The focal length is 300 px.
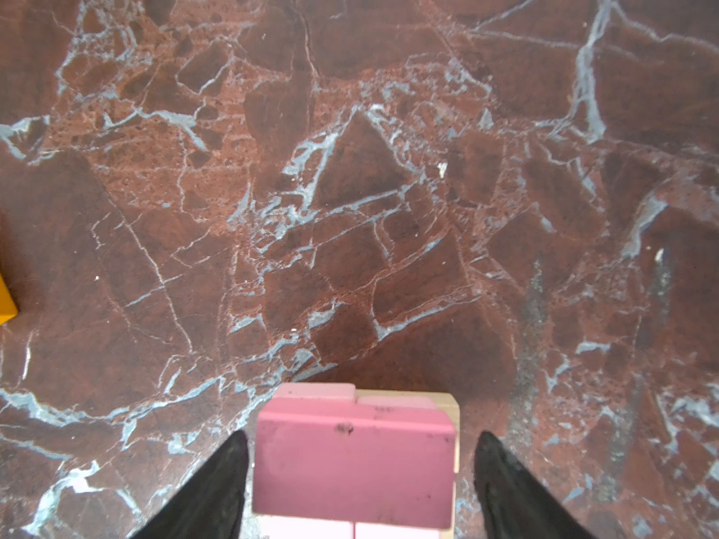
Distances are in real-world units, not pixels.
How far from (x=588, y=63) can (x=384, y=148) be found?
0.101 metres

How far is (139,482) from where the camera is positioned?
13.6 centimetres

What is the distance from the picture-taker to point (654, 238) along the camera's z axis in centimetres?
13.7

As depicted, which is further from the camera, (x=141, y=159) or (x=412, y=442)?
(x=141, y=159)

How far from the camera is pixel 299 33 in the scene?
5.71 inches

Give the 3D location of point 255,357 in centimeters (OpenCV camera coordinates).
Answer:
(-4.7, 3.7, 13.8)

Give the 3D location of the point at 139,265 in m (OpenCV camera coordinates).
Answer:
(-0.103, -0.002, 0.141)

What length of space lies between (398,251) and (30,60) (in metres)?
0.198

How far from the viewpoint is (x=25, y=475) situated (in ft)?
0.450

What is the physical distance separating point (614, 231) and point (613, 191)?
17 millimetres

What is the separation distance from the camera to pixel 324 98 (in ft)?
0.470

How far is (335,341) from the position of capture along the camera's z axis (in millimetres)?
137

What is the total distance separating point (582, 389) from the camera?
0.134m

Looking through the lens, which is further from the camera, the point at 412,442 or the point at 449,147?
the point at 449,147

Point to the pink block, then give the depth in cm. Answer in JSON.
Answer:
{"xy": [356, 461], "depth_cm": 9.1}

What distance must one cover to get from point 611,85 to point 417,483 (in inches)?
6.99

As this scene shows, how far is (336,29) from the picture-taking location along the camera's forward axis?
14.5 cm
